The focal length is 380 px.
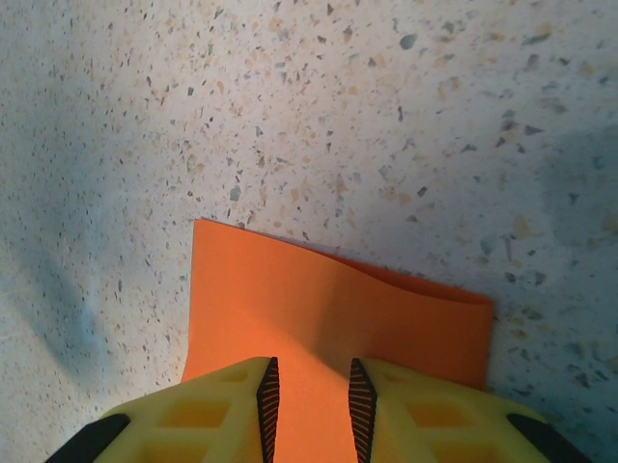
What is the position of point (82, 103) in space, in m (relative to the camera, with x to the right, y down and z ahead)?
(-0.103, -0.060, 0.170)

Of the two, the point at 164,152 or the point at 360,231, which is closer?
the point at 360,231

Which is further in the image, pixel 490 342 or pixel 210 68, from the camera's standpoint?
pixel 210 68

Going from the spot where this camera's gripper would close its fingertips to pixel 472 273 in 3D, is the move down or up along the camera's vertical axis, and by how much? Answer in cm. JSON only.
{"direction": "up", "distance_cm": 2.7}

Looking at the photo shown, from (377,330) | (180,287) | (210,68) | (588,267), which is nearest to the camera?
(588,267)

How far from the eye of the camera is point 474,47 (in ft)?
0.234

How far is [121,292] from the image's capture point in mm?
164

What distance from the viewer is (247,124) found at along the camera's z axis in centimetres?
10.9

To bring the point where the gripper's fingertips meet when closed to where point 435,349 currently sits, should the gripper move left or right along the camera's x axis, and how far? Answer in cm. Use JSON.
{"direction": "right", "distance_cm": 2.6}

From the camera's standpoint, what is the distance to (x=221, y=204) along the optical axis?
119mm

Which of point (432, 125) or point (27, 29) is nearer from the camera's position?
point (432, 125)

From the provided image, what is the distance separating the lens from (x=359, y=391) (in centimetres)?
8.2

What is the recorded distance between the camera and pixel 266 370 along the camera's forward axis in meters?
0.080

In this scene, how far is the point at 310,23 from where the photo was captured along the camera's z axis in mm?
93

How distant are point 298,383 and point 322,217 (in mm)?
48

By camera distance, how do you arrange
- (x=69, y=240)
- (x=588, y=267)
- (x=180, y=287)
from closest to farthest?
1. (x=588, y=267)
2. (x=180, y=287)
3. (x=69, y=240)

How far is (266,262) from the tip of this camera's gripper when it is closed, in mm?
34

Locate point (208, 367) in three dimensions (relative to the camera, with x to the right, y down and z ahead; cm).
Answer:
(-3.6, 4.6, 13.1)

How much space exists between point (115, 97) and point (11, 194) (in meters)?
0.148

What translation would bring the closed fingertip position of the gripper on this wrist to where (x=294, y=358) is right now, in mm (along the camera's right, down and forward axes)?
(-6, 0, 13)

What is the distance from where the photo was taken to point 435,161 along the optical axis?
0.256ft

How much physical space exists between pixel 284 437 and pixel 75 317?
0.145 meters

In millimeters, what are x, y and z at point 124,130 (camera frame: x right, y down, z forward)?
(-75, -42, 150)

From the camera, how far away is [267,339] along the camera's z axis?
112 millimetres

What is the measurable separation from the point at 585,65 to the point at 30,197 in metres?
0.263

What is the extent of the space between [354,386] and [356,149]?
55mm

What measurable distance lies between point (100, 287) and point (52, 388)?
10.6 centimetres
